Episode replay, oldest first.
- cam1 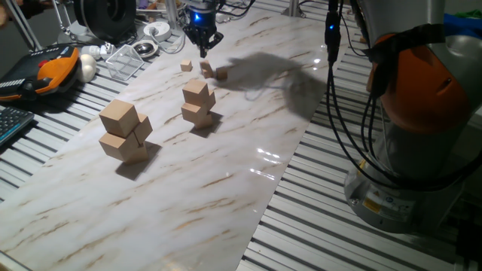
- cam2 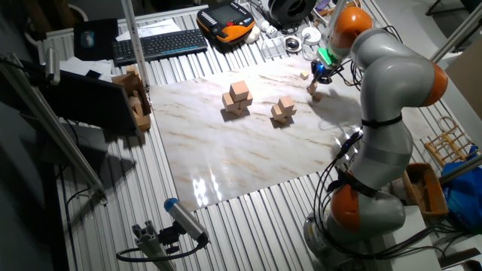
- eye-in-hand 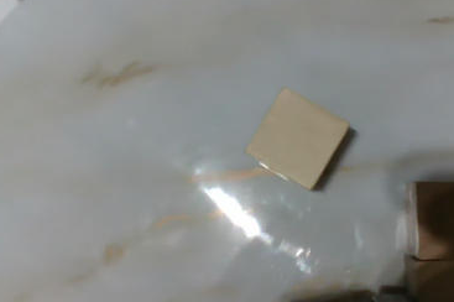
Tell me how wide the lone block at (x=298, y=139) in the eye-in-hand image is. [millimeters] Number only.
29

